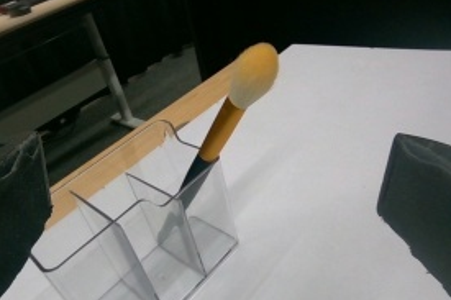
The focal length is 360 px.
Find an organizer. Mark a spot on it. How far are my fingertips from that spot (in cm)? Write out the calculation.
Where the fingertips would meet: pixel (204, 147), depth: about 10.8 cm
Organizer: pixel (128, 251), depth: about 20.3 cm
Ahead = object depth - fingertip depth = 20.3 - 10.8 = 9.5 cm
Right of the fingertips: about -3.9 cm
Down from the fingertips: about 5.6 cm
Distance = sqrt(ahead^2 + right^2 + down^2) = sqrt(9.5^2 + (-3.9)^2 + 5.6^2) = 11.7 cm
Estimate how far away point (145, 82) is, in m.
2.446
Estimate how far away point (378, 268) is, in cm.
23.9
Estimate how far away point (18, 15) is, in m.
1.197
